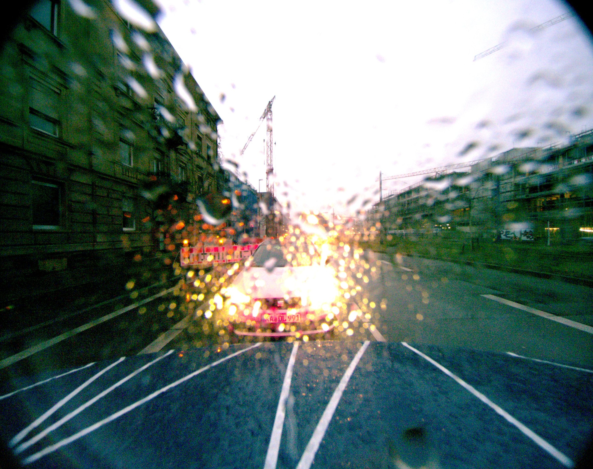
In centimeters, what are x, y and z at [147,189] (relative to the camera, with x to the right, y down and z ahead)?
(-910, -284, 1262)

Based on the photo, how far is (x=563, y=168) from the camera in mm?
35619

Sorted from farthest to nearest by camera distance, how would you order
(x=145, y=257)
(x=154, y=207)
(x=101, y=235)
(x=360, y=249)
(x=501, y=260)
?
(x=360, y=249)
(x=154, y=207)
(x=145, y=257)
(x=501, y=260)
(x=101, y=235)

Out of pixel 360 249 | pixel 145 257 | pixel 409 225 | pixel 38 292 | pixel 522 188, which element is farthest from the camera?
pixel 409 225

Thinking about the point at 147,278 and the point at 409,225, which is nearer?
the point at 147,278

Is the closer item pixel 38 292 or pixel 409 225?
pixel 38 292

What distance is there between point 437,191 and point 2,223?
8328 cm

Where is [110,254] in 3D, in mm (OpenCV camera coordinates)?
(-9216, 856, 10232)

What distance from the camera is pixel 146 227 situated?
42.1 feet

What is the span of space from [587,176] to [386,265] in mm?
59702

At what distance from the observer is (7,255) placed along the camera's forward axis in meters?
6.74

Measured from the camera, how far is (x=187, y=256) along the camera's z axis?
33.7ft

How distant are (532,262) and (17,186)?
22149mm

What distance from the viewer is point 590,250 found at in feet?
56.2

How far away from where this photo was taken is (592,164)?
3292 centimetres

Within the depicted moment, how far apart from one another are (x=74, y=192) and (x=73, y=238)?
1917mm

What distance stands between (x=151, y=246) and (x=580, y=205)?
6018 cm

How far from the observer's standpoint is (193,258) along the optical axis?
10484 millimetres

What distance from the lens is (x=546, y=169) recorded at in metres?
39.1

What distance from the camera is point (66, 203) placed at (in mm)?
8515

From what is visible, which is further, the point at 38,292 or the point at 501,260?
the point at 501,260

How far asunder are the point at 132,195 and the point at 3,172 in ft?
16.6

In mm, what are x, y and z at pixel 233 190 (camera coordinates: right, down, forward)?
(-7561, -5456, 24374)
